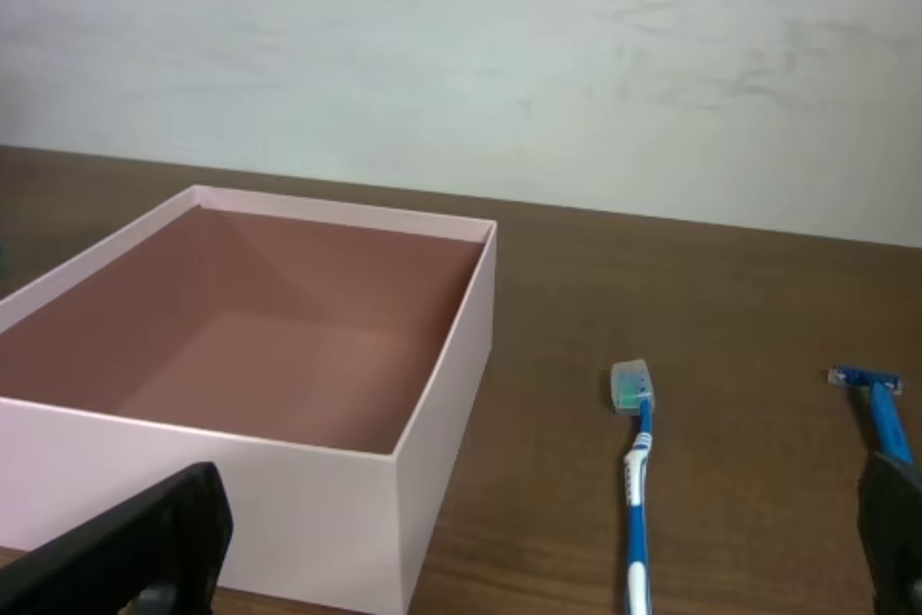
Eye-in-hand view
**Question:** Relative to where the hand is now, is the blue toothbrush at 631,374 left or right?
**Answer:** Right

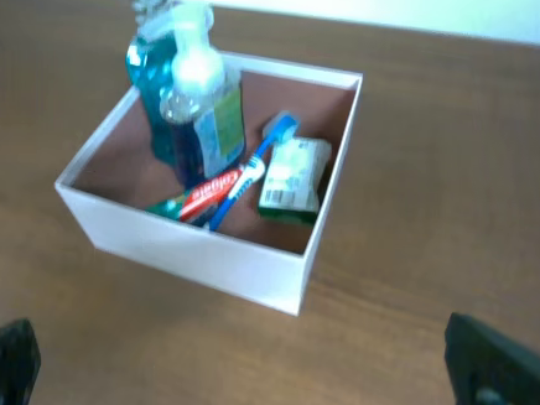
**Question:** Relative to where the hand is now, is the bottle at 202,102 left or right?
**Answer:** Left

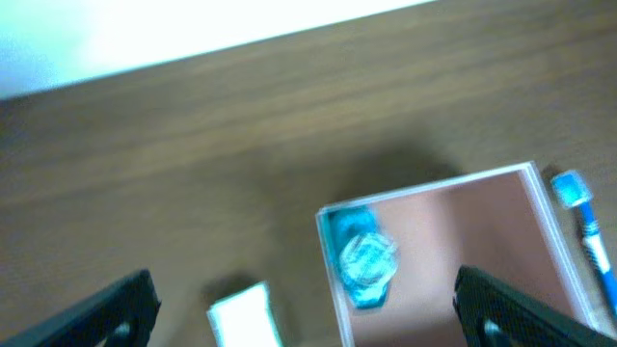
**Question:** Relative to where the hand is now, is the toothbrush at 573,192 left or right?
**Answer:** Right

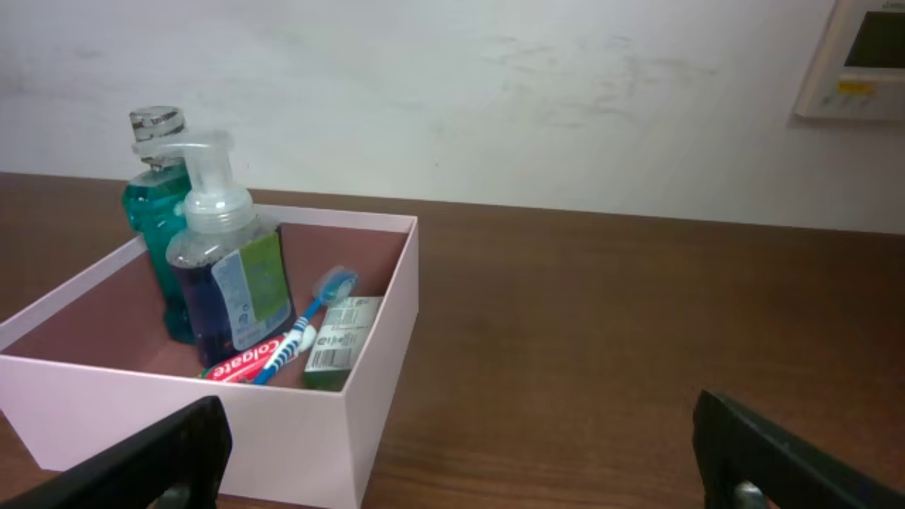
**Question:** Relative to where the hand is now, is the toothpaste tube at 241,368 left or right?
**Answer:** Left

